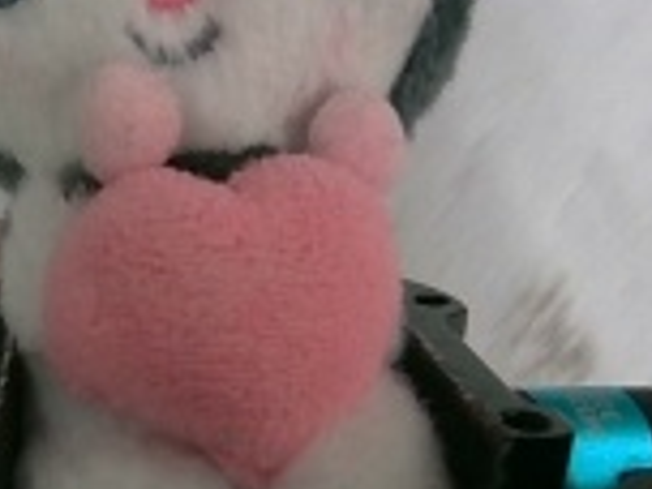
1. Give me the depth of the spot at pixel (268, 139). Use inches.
3.4 inches
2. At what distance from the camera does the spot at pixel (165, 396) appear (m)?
0.076 meters
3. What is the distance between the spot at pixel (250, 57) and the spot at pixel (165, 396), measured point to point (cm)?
3.1 centimeters
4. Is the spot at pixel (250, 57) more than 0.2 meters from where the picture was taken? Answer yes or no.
no
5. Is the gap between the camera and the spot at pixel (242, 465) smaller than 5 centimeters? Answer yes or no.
no
